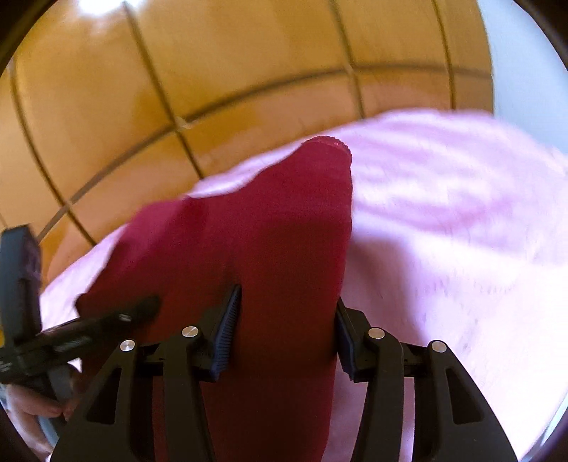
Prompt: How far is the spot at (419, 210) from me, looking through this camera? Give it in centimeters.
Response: The depth of the spot at (419, 210) is 19cm.

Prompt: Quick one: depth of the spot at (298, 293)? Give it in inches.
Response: From the lens, the spot at (298, 293) is about 4in away.

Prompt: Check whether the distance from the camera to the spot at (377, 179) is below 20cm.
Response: no

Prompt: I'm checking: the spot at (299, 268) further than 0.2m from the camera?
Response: no

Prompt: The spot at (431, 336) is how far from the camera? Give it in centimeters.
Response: The spot at (431, 336) has a depth from the camera of 10cm.

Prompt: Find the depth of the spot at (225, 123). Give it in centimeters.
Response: Measured from the camera, the spot at (225, 123) is 38cm away.

